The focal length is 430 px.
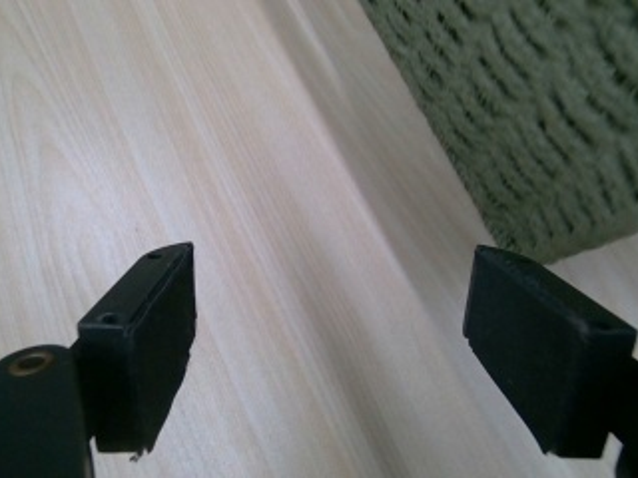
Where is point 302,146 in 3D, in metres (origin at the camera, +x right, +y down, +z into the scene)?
(-0.008, -0.042, 0.197)

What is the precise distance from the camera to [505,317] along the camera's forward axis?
8.6 cm

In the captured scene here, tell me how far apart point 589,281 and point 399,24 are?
13.3 cm

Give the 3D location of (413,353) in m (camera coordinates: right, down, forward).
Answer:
(0.038, 0.046, 0.177)

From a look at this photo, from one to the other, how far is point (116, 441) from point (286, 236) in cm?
12.6

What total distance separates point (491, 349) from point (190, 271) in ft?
0.213

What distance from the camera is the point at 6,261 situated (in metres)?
0.186

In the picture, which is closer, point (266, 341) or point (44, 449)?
point (44, 449)

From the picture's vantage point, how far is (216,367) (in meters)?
0.176

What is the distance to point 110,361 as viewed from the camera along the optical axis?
0.065 metres

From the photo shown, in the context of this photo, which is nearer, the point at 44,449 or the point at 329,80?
the point at 44,449

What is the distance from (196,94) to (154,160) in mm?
38

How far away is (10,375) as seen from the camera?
59 mm

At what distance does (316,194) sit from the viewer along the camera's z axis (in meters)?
0.192

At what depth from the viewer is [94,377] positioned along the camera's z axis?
66mm

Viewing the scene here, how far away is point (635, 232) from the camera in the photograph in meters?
0.118

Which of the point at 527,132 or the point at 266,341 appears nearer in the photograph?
the point at 527,132

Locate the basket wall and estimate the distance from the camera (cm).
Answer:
[565,110], 12.3 cm
